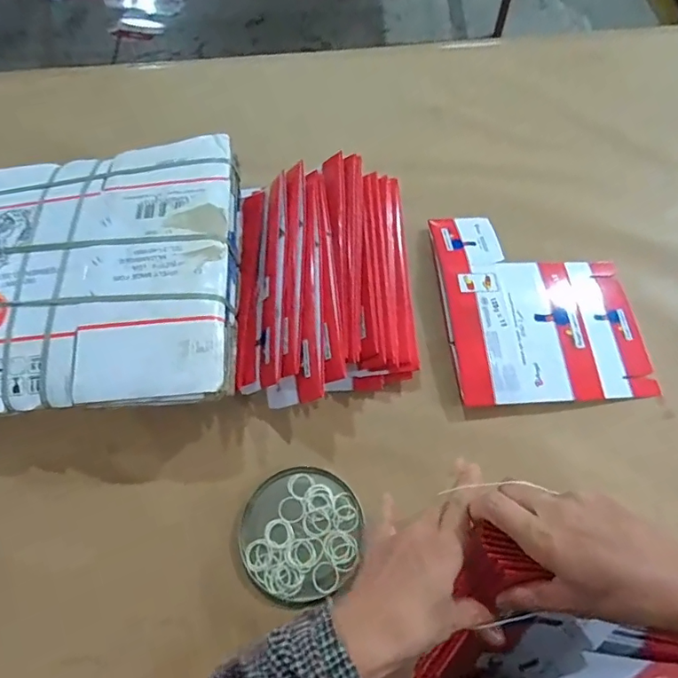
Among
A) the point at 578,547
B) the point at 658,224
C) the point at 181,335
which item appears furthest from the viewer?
the point at 658,224

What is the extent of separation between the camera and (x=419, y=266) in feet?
2.96

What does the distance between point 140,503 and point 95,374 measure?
0.20 m

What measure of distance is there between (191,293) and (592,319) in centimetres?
61.9

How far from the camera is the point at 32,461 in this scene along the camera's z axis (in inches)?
28.73

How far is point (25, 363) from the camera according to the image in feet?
2.28

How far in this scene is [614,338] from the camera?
0.78 m

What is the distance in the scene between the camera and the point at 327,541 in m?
0.68

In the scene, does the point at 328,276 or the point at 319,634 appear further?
the point at 328,276

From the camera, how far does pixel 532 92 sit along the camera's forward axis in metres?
1.01

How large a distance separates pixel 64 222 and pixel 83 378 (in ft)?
0.91

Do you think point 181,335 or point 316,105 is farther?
point 316,105

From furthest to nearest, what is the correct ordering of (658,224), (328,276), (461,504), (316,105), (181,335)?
(316,105), (658,224), (328,276), (181,335), (461,504)

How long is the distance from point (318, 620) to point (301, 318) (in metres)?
0.45

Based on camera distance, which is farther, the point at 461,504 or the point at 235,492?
the point at 235,492

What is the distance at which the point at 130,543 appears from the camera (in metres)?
0.70

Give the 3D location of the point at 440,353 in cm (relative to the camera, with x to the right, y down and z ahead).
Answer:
(16.4, 2.4, 80.2)

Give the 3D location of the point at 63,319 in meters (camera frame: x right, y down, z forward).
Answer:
(-0.395, -0.029, 0.712)

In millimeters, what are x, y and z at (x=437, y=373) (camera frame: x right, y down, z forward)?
(155, 54, 784)

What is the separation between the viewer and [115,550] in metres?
0.70

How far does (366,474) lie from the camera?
71.2 centimetres

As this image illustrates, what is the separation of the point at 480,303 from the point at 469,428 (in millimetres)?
198

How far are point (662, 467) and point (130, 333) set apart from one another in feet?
2.54
